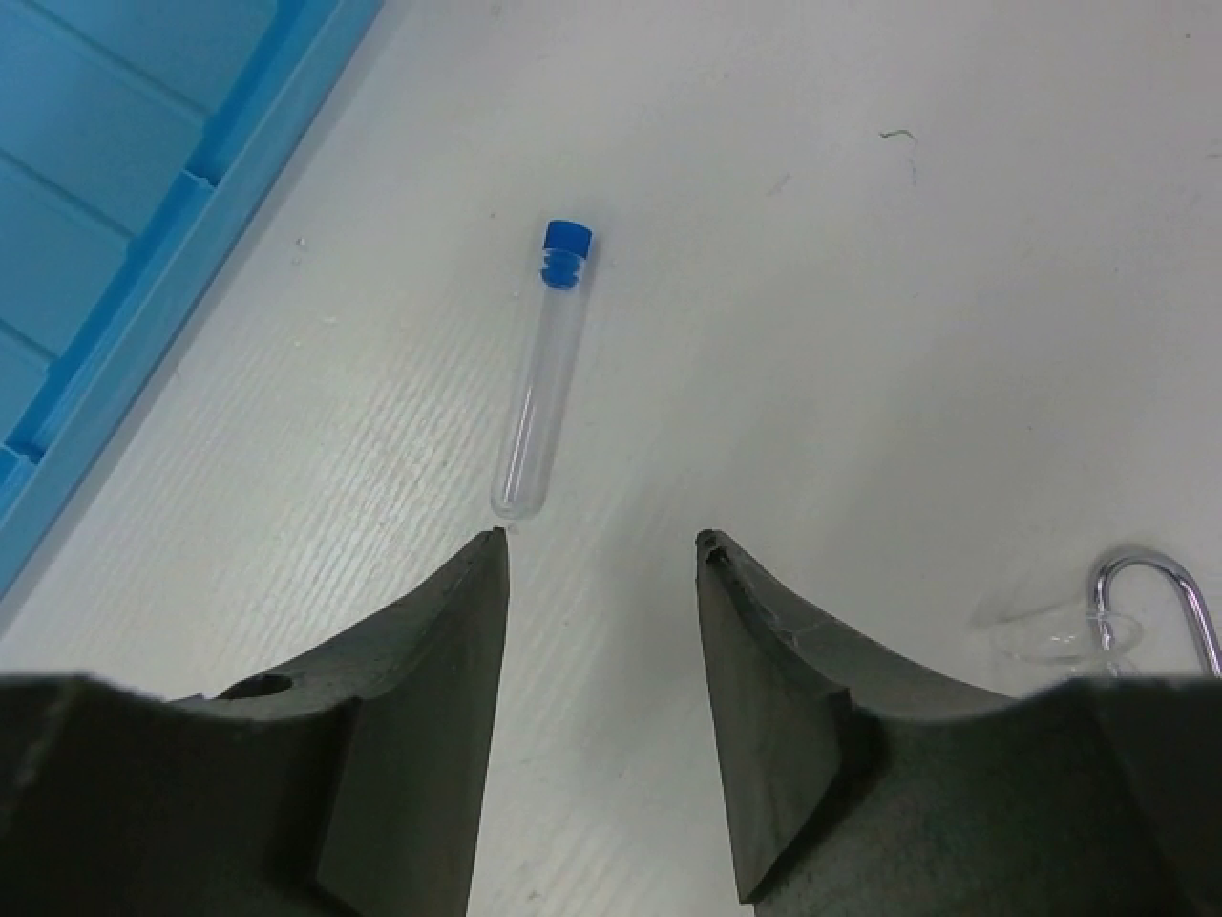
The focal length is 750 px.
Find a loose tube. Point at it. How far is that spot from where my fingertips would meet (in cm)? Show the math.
Where the fingertips would meet: at (601, 545), depth ≈ 14.9 cm
Loose tube: at (541, 373), depth ≈ 21.5 cm
Ahead = object depth − fingertip depth = 21.5 − 14.9 = 6.6 cm
Right of the fingertips ≈ -1.8 cm
Down from the fingertips ≈ -4.2 cm
Distance = √(ahead² + right² + down²) = √(6.6² + (-1.8)² + (-4.2)²) = 8.0 cm
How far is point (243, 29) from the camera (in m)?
0.22
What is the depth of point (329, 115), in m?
0.22
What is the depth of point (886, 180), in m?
0.21
